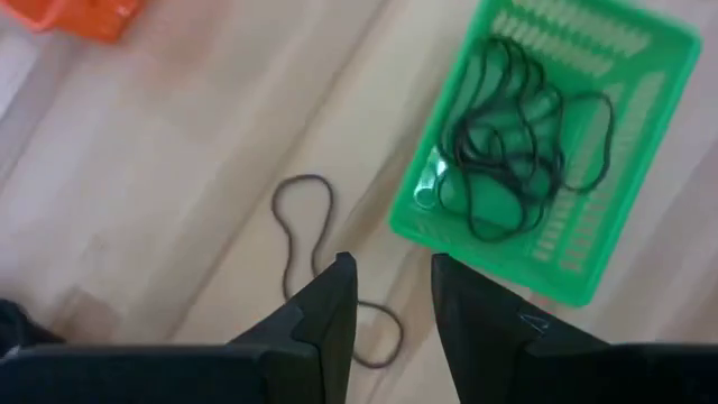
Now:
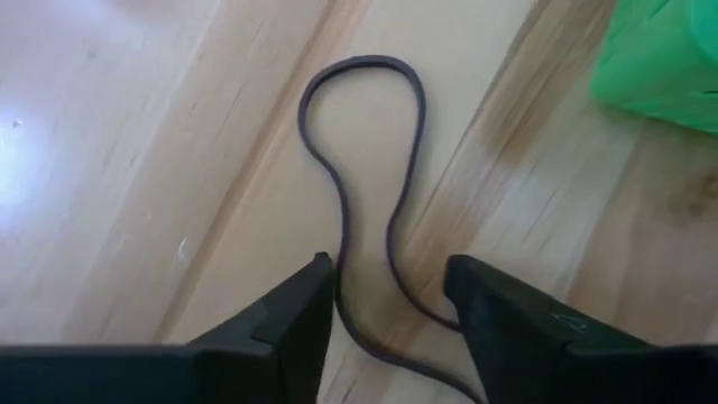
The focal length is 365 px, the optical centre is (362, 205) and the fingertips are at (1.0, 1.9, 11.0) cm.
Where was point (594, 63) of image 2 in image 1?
[397, 195]
